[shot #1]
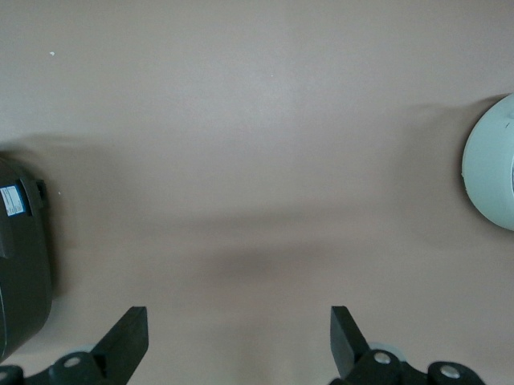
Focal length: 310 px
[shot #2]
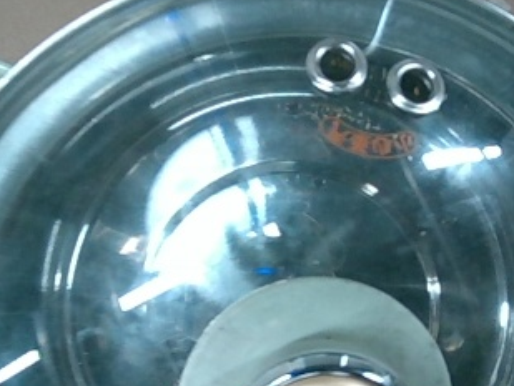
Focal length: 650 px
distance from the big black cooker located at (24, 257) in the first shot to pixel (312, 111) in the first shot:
527mm
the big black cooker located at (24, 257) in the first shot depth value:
488mm
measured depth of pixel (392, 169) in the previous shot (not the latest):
557mm
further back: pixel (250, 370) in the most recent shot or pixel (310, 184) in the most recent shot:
pixel (310, 184) in the most recent shot
